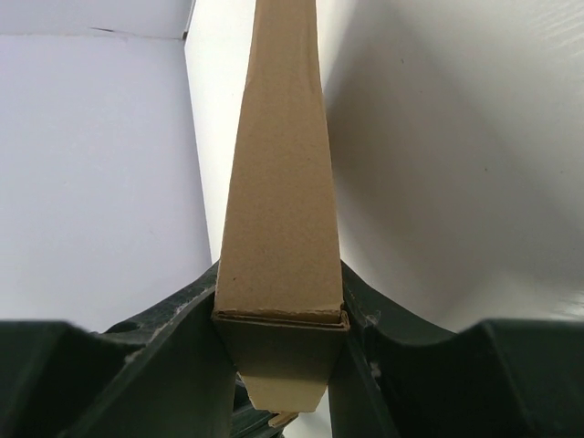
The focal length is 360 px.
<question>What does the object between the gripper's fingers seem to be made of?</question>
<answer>cardboard</answer>
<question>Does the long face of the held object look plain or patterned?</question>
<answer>plain, with no printed pattern</answer>
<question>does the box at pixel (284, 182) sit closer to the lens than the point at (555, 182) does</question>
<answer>Yes</answer>
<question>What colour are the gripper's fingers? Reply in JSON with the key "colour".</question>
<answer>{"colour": "black"}</answer>
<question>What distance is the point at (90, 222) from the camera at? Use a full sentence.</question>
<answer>The image puts the point at (90, 222) at a depth of 79.6 cm.</answer>
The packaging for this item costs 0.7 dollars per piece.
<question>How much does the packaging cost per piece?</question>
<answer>0.7 dollars</answer>
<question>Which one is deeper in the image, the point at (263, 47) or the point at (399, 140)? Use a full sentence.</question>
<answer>In terms of distance to the camera, between the point at (399, 140) and the point at (263, 47) the larger belongs to the point at (399, 140).</answer>
